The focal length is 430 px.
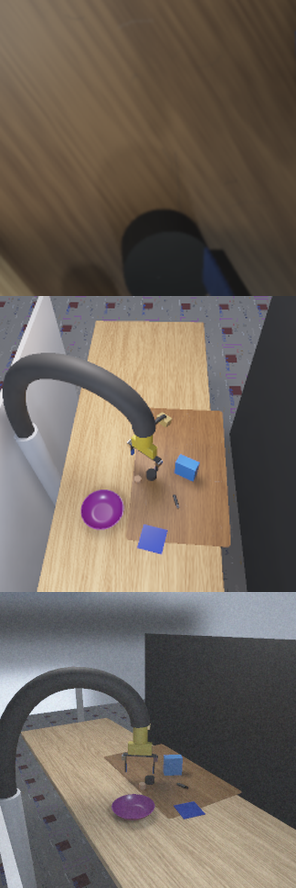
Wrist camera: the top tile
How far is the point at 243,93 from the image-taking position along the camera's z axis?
7.21 inches

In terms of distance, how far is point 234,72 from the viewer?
180 mm

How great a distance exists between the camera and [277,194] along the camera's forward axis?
0.646ft

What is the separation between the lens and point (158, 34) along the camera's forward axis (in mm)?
173

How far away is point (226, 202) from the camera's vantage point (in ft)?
0.642

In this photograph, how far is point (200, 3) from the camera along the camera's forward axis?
0.172 m

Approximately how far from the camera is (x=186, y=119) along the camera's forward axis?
0.184 metres

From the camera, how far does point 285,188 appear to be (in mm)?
196

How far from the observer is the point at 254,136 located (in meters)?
0.189
